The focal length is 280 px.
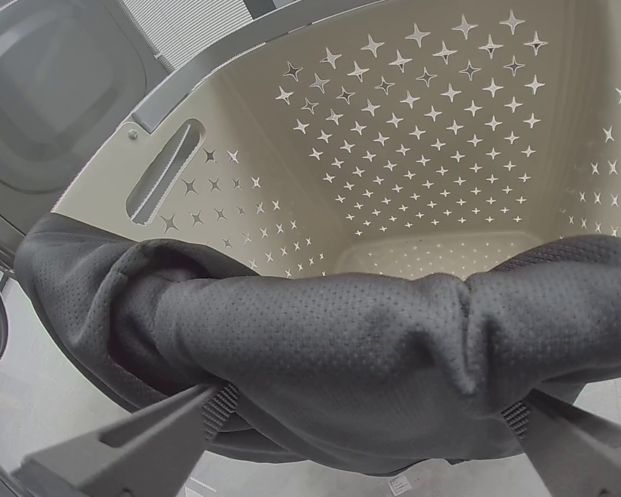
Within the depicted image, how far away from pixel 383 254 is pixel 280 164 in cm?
21.4

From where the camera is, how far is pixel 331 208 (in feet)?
1.280

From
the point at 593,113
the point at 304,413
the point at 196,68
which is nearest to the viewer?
the point at 304,413

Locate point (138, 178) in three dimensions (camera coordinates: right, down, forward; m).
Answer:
(-0.132, -0.052, 0.196)

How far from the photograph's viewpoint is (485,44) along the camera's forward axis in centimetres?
16.6

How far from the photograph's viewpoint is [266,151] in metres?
0.303

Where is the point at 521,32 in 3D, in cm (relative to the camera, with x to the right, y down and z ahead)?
(16.2, -17.6, 14.5)

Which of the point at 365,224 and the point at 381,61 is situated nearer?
the point at 381,61

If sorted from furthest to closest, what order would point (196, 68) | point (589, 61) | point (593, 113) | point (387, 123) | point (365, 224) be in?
point (365, 224) > point (387, 123) > point (196, 68) > point (593, 113) > point (589, 61)

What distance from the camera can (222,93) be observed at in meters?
0.249

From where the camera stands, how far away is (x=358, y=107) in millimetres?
257

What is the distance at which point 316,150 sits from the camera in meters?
0.316

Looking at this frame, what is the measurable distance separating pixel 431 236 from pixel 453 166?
0.140m

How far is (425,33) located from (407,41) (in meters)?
0.017

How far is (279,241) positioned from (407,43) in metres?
0.249

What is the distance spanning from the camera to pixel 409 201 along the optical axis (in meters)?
0.354

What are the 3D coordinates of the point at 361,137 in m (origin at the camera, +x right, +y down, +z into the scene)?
(0.053, -0.122, 0.288)

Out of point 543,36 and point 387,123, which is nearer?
point 543,36

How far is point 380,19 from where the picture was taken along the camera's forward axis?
7.16 inches

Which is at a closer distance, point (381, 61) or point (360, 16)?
point (360, 16)

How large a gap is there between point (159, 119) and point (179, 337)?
0.210m

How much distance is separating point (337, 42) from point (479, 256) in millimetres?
326

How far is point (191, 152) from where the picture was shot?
23.7cm
